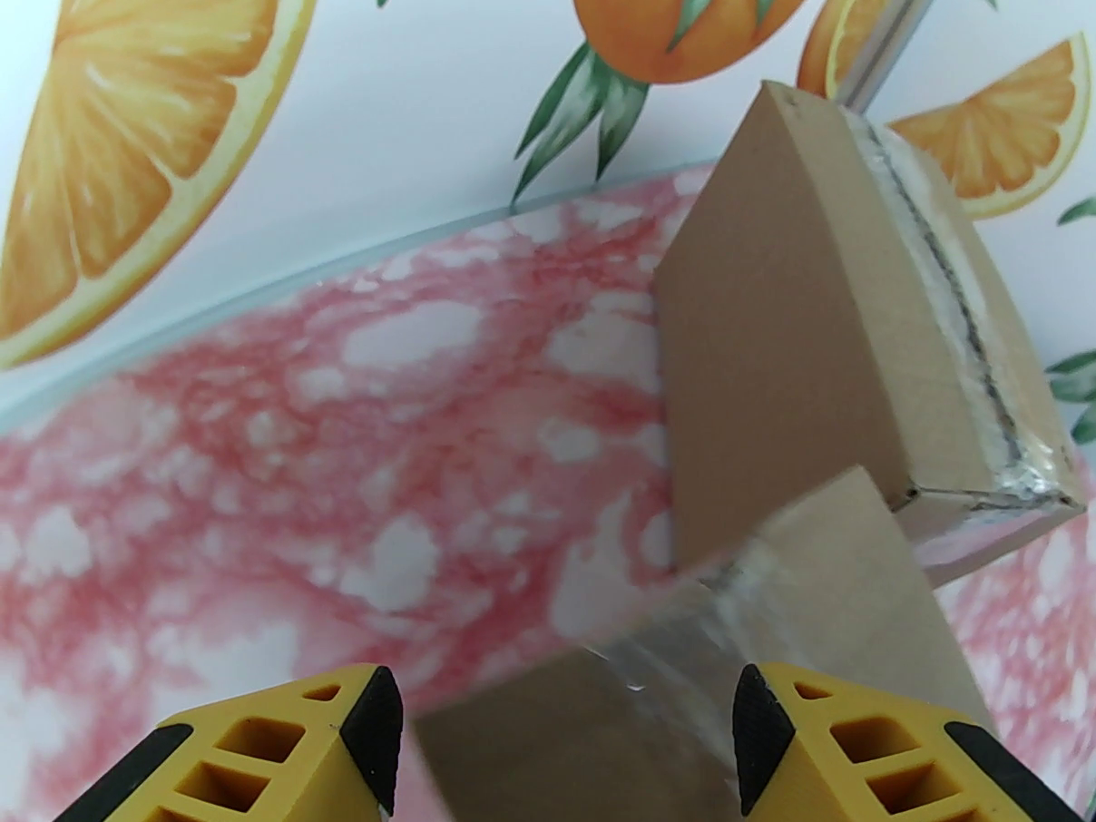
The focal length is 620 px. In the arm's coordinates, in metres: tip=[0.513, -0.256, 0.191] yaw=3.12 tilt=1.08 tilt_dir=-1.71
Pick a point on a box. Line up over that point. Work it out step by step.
Box: at (840, 324)
Going straight down, the gripper lands at: (515, 686)
Error right in the image: about 0.116 m
Error up in the image: about 0.117 m
Image right, in the arm's axes = (cos(yaw), sin(yaw)) = (cos(3.12), sin(3.12)) = (-1.000, 0.022)
Image up, in the arm's axes = (-sin(yaw), cos(yaw)) = (-0.022, -1.000)
Move = error right * image right + error up * image up = 0.116 * (-1.000, 0.022) + 0.117 * (-0.022, -1.000) = (-0.119, -0.114) m
New position = tip + move = (0.513, -0.256) + (-0.119, -0.114) = (0.394, -0.370) m
Distance to move = sqrt((-0.119)^2 + (-0.114)^2) = 0.165 m
Already lined up (within 0.02 m)? 0.165 >= 0.02, so no
